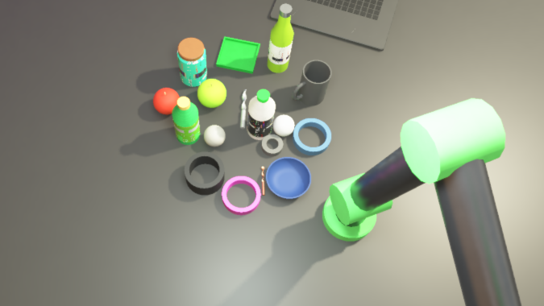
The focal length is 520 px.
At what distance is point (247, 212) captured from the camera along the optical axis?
1.29 m

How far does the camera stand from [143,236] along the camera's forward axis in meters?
1.26

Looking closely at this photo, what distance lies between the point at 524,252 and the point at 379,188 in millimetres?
554

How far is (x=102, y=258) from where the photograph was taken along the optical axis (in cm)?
122.3

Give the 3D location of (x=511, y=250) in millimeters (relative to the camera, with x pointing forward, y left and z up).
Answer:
(1318, -586, -241)

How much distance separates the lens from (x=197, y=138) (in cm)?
137.7

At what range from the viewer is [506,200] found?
1.38m

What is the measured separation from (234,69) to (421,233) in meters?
0.67

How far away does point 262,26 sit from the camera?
5.136 ft

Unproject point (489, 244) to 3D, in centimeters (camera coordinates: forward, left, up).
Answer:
(75.6, -30.7, -13.0)

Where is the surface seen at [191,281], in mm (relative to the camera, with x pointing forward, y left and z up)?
(1218, 190, -304)

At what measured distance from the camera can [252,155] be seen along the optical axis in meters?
1.38

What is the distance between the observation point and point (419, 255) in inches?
50.89

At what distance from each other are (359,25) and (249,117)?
495mm

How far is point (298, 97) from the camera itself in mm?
1429
